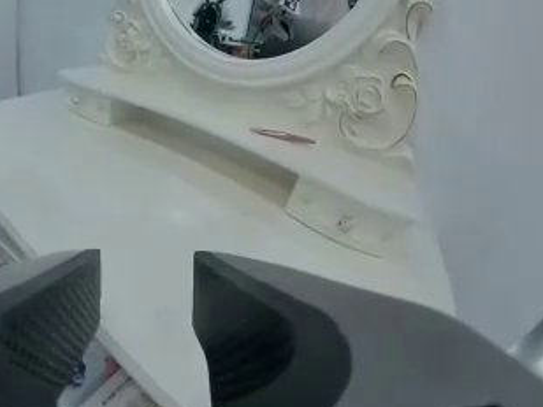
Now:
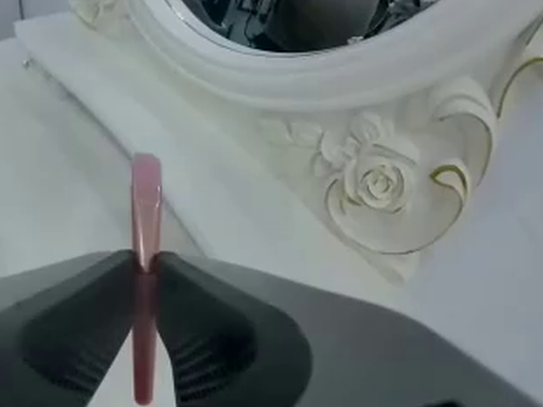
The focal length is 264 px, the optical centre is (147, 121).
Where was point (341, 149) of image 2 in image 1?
[338, 92]
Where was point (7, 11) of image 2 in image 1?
[7, 83]
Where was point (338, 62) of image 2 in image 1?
[319, 43]
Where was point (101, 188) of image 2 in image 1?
[177, 174]
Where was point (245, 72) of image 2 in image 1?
[266, 66]
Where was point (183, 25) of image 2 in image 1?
[213, 51]
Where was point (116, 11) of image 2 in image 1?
[153, 53]
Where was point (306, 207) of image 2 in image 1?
[329, 140]
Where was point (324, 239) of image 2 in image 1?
[349, 154]
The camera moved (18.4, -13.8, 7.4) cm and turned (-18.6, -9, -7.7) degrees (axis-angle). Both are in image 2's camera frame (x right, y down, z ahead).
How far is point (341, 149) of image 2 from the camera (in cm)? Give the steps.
Match in image 1: (338, 92)
Lens distortion: too large to triangulate
Estimated depth ≈ 21.7 cm
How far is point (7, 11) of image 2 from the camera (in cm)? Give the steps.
Match in image 1: (7, 83)
Lens distortion: too large to triangulate
Estimated depth ≈ 101.7 cm
